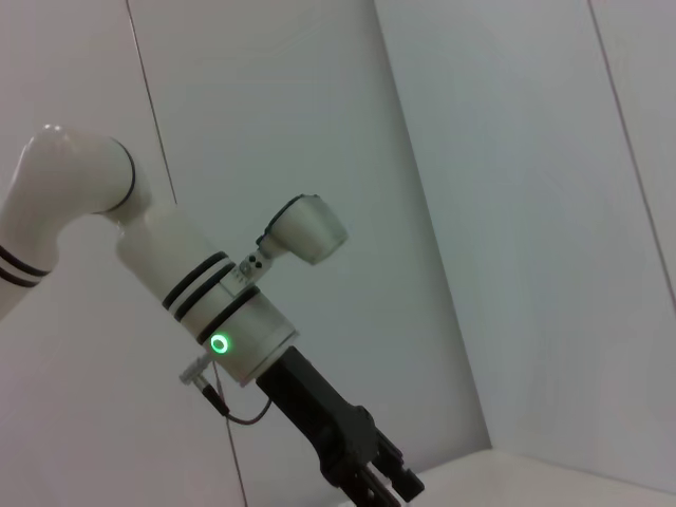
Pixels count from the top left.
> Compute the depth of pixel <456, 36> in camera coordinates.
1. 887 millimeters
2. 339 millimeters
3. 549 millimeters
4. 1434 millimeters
1
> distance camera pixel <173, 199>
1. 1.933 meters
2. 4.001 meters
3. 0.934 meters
3
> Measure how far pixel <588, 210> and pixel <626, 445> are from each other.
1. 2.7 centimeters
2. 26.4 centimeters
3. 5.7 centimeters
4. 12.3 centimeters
2
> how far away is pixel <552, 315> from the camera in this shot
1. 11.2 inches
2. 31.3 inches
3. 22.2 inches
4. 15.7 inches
2
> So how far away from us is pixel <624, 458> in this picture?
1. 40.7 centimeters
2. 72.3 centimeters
2
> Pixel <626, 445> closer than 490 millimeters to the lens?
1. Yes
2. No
2
